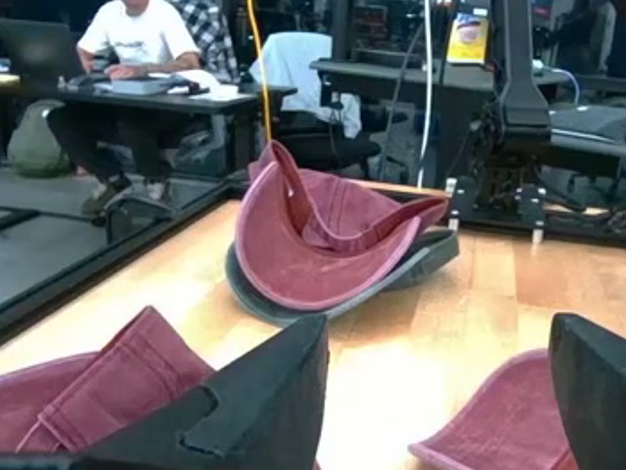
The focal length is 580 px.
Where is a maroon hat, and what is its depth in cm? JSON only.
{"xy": [323, 234], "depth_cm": 58.8}
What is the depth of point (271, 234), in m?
0.549
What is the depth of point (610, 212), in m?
0.831
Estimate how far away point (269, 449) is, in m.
0.071
